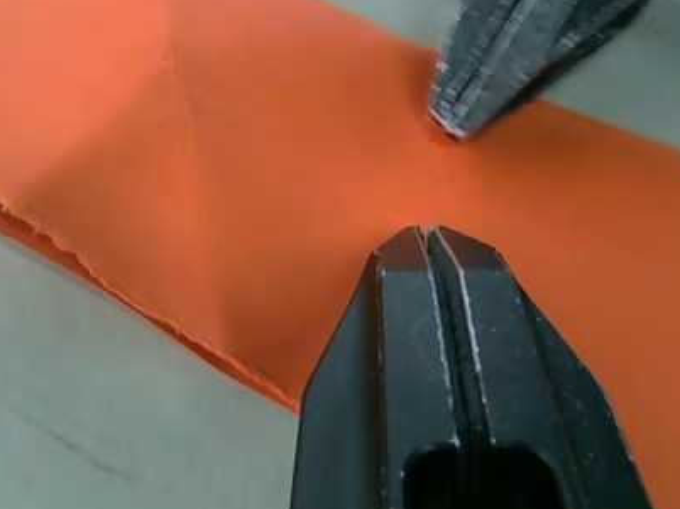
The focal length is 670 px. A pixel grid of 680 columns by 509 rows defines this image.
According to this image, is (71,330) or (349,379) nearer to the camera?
(349,379)

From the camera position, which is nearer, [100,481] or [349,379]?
[349,379]

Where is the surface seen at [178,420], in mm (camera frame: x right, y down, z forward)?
(-22, 22, 93)

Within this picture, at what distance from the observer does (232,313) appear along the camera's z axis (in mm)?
94

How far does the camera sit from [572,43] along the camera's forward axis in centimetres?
10.2

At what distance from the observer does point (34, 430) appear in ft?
0.318

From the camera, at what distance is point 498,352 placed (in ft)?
0.216

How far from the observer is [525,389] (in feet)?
0.206

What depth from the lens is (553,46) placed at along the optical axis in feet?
0.337

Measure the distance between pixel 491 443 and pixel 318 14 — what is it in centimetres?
9.6

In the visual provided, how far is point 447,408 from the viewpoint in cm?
6.2

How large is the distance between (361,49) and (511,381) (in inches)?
3.13

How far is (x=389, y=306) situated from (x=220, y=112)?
5.5 cm

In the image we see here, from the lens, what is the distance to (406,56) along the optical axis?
0.122m

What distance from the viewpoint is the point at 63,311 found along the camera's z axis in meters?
0.098

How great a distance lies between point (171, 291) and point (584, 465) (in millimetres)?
60

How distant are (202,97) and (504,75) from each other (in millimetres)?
50

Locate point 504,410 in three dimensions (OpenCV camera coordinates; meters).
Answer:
(0.015, 0.014, 0.061)

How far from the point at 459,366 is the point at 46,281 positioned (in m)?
0.065

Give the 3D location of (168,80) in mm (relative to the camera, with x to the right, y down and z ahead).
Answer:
(-28, -29, 109)

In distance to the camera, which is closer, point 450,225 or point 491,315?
point 491,315
